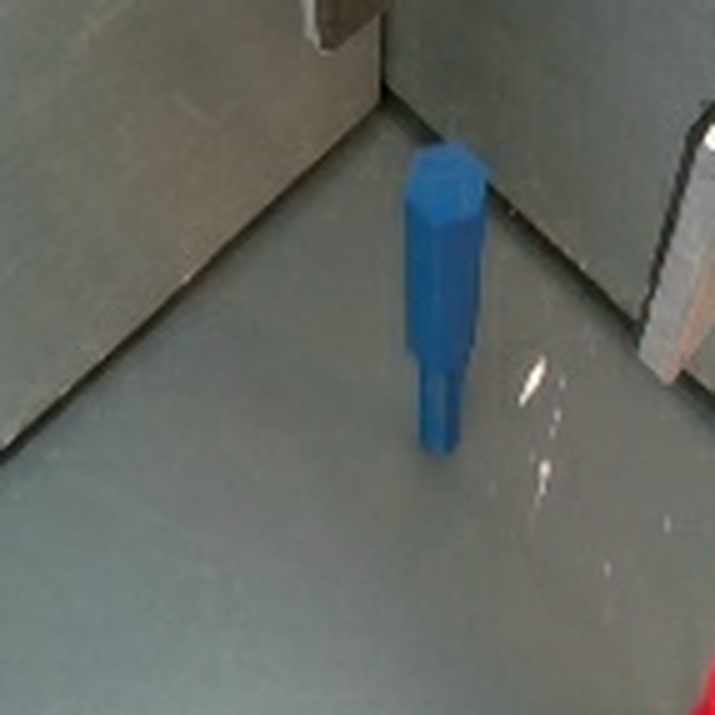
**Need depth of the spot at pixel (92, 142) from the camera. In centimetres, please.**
29.2 cm.

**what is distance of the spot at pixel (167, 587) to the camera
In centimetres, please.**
26.9 cm.

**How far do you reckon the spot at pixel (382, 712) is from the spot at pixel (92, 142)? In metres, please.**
0.181 m.

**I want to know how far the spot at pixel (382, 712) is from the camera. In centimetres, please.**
24.6 cm.

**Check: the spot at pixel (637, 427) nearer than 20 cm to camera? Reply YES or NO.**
NO.

